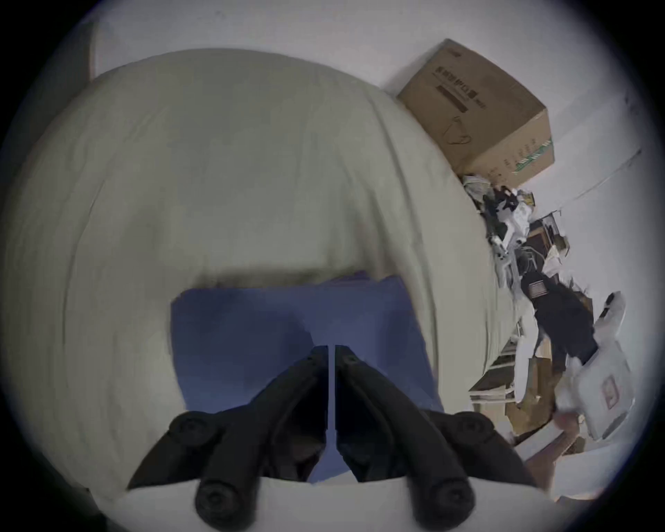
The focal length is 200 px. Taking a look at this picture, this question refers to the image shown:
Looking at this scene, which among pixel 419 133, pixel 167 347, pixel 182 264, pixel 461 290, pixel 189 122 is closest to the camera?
pixel 167 347

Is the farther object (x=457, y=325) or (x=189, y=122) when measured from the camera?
(x=457, y=325)

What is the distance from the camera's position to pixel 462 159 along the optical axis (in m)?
0.57

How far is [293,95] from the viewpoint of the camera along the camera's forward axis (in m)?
0.32

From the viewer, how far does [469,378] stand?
0.27 metres

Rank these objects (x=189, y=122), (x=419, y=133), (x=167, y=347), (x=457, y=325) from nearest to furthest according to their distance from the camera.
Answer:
(x=167, y=347) < (x=189, y=122) < (x=457, y=325) < (x=419, y=133)

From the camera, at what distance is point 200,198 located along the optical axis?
0.568 feet

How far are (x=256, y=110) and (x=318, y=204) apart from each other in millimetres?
229

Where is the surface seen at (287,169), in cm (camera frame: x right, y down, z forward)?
(-6.0, -13.0, 23.8)

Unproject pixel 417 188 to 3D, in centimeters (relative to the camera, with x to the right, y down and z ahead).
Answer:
(18.3, -16.8, 37.7)

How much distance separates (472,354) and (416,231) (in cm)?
26.2

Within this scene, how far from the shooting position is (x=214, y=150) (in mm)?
199

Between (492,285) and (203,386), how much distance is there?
2.053 feet

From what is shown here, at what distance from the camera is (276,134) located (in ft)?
0.83

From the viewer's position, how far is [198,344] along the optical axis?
0.12 metres

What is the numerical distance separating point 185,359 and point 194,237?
4.43 inches

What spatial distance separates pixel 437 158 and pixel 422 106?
391mm

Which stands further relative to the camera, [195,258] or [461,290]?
[461,290]

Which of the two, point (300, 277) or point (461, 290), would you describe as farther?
point (461, 290)

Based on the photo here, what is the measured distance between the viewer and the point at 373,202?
0.29 meters

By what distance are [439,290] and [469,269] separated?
6.50 inches

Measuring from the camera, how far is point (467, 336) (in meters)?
0.30

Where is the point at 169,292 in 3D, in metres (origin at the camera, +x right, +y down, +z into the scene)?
(-0.144, 0.023, 0.134)
